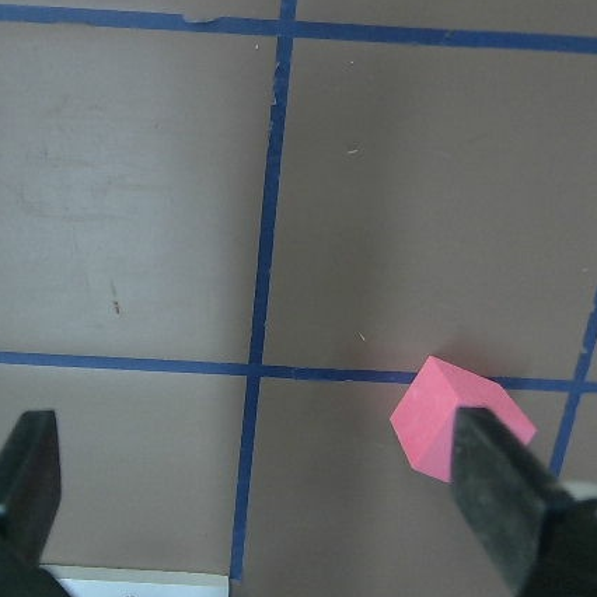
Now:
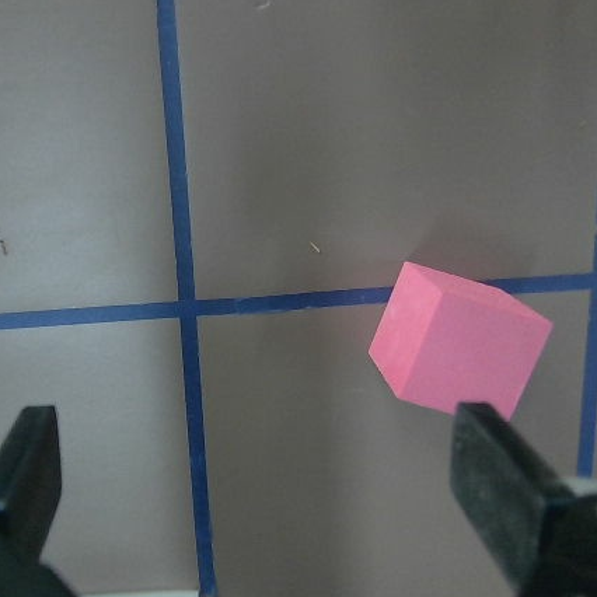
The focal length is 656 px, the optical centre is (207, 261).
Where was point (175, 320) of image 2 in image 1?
[243, 377]
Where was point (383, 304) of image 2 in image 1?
[407, 385]
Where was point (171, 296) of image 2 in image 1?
[243, 359]
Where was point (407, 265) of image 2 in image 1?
[430, 358]
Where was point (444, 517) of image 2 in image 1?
[427, 544]
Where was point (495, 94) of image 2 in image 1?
[521, 240]
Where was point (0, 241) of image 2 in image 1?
[115, 303]
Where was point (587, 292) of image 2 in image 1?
[566, 394]
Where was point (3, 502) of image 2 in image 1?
on the gripper
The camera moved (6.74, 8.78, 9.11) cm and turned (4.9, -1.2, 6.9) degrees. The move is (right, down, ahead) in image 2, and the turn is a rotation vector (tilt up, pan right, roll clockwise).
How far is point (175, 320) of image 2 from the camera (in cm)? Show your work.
In image 1: (243, 377)
Lens distortion: small
Corrected for the turn = (243, 377) rotated by (-4.9, 1.2, -6.9) degrees = (275, 430)
Parallax in y = 430 - 320 = 110 px
Pixels from centre = 430 - 261 = 169 px
Depth = (focal length · move down - pixels from centre · move ahead) / parallax = (656 · 8.78 - 169 · 9.11) / 110 = (5759.68 - 1539.59) / 110 = 4220.09 / 110 = 38.4 cm
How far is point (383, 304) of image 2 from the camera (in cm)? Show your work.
In image 1: (407, 385)
Lens distortion: small
Corrected for the turn = (407, 385) rotated by (-4.9, 1.2, -6.9) degrees = (443, 418)
Parallax in y = 418 - 304 = 114 px
Pixels from centre = 418 - 261 = 157 px
Depth = (focal length · move down - pixels from centre · move ahead) / parallax = (656 · 8.78 - 157 · 9.11) / 114 = (5759.68 - 1430.27) / 114 = 4329.41 / 114 = 38.0 cm
